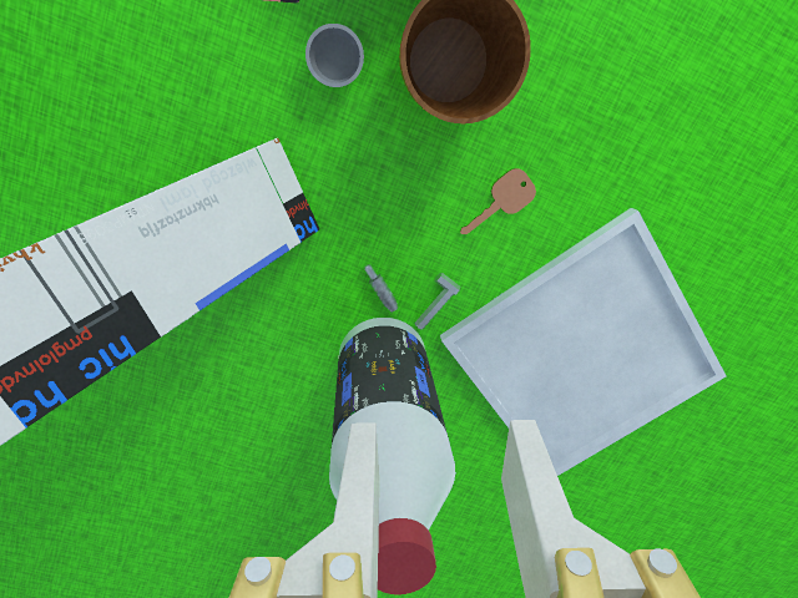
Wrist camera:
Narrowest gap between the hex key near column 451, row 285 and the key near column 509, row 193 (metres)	0.03
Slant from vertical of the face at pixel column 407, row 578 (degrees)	90
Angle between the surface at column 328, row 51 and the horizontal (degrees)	0
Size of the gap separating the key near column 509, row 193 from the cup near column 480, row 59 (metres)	0.05
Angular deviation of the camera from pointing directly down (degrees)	22
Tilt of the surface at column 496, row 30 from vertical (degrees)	9
